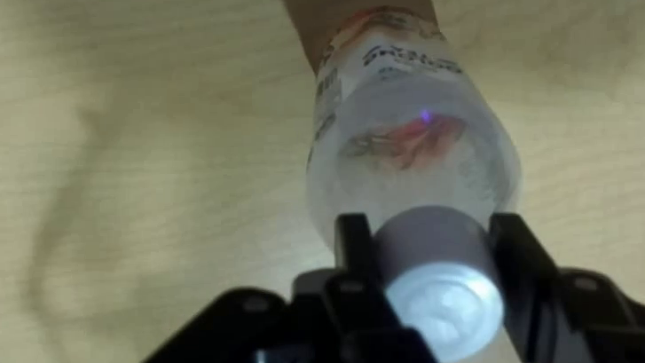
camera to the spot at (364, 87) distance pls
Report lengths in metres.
0.208
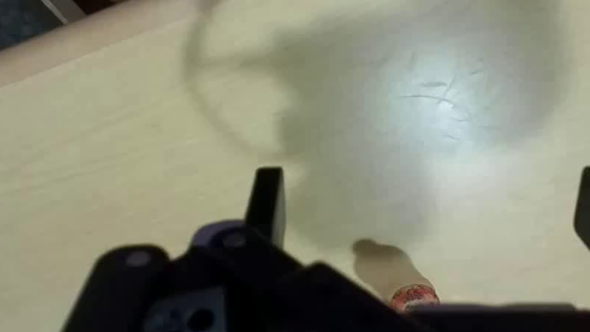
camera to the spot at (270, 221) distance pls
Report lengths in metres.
0.129
